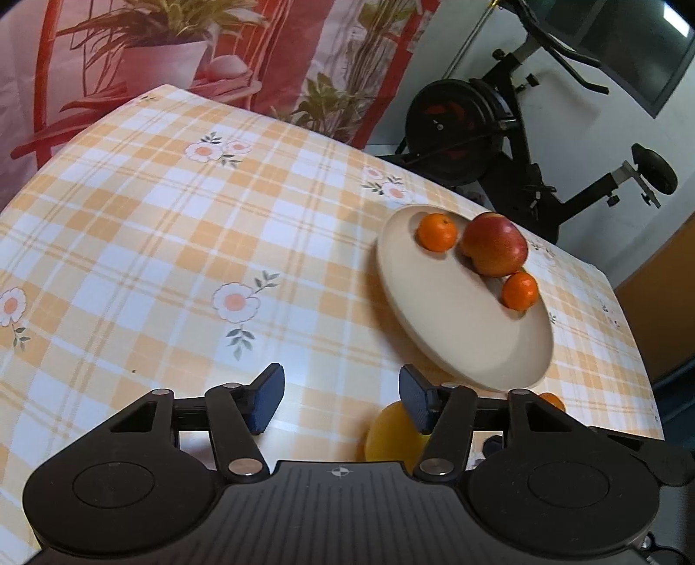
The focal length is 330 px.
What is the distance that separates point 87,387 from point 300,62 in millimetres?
669

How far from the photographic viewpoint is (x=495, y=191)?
116.5cm

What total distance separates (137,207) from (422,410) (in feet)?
0.802

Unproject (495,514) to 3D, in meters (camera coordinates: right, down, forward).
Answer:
(0.028, 0.040, 0.044)

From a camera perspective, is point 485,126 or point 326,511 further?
point 485,126

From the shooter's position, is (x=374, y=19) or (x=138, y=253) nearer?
(x=138, y=253)

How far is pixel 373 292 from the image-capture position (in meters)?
0.251

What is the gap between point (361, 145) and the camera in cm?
98.6

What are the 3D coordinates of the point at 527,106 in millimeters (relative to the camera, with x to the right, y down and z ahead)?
(847, -851, 1108)

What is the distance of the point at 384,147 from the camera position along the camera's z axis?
4.933 feet

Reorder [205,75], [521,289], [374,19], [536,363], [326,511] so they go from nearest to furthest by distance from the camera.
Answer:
[326,511] < [536,363] < [521,289] < [205,75] < [374,19]

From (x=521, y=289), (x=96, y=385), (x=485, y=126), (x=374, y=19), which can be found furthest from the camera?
(x=485, y=126)

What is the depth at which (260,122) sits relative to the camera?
355 millimetres

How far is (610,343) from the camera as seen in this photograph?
0.367 metres

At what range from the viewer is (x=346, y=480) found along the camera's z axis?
57mm

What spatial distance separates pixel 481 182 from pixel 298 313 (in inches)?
49.97

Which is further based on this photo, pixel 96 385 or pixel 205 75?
pixel 205 75

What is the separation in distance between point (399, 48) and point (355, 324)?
0.833 metres

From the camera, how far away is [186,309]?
18.7 cm

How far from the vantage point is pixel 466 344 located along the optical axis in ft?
0.820

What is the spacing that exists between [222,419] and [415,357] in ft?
0.571

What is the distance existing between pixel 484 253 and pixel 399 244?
8.4cm

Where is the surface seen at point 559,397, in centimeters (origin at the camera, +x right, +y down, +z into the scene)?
(22.1, 10.3, 26.2)
